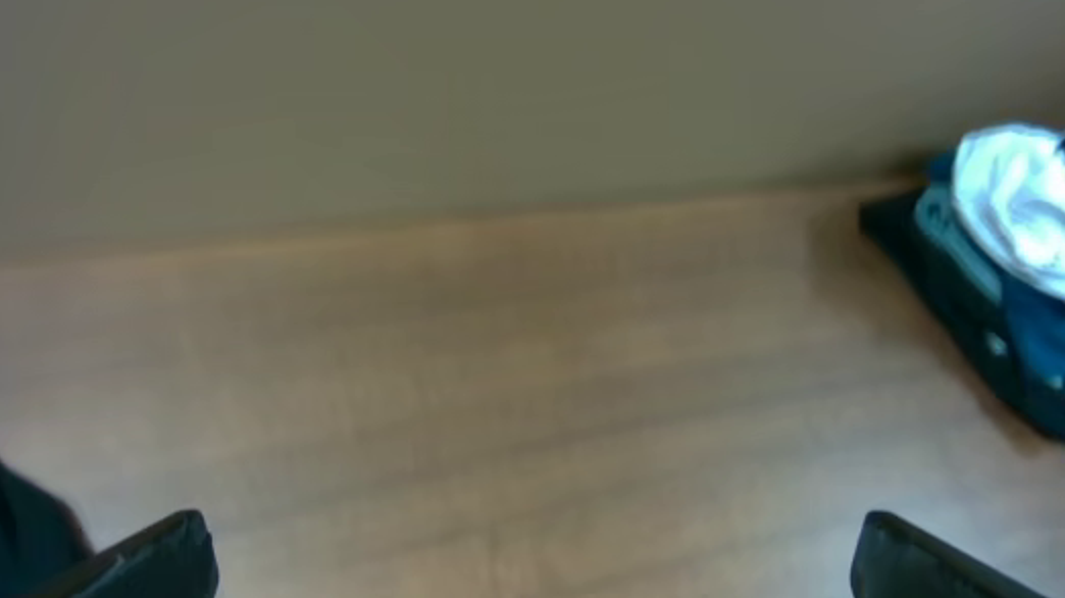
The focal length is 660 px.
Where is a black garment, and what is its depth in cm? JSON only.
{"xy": [972, 317], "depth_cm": 58.7}
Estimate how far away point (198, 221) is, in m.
0.52
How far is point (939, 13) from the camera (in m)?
0.53
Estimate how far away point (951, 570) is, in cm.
7.4
